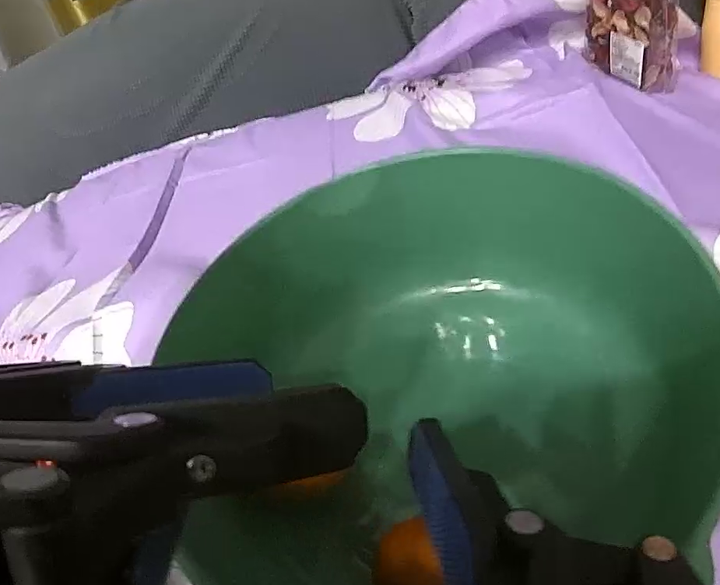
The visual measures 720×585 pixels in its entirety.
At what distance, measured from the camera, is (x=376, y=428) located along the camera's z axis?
0.204 m

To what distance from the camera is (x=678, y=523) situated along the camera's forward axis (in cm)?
10.5

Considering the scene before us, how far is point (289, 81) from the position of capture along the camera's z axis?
0.542 metres

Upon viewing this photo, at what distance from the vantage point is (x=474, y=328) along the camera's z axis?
226mm

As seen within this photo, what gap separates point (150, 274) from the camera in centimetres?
31.2

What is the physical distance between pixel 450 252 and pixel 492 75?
0.334 meters

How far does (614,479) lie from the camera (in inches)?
6.18

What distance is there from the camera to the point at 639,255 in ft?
0.545

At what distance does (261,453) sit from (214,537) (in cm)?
7.6

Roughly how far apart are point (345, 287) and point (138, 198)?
1.052 ft

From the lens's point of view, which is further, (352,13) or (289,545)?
(352,13)

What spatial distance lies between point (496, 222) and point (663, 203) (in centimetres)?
15.4

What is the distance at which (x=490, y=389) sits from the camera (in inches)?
8.12

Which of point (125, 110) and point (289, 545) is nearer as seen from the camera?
point (289, 545)

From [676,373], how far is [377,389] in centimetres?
13.2

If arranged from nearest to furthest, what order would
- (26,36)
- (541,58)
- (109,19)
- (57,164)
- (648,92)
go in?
1. (648,92)
2. (541,58)
3. (109,19)
4. (57,164)
5. (26,36)

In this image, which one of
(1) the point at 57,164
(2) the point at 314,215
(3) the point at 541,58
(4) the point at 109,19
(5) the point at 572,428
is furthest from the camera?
(1) the point at 57,164

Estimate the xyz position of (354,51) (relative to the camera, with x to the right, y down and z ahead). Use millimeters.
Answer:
(-1, -291, 527)

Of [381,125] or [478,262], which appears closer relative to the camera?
[478,262]

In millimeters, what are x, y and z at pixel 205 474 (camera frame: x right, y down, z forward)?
(-24, 29, 69)

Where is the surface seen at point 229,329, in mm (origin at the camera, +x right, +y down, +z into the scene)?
(-56, 16, 201)

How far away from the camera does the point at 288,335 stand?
0.742 ft

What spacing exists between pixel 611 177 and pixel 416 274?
0.109 meters
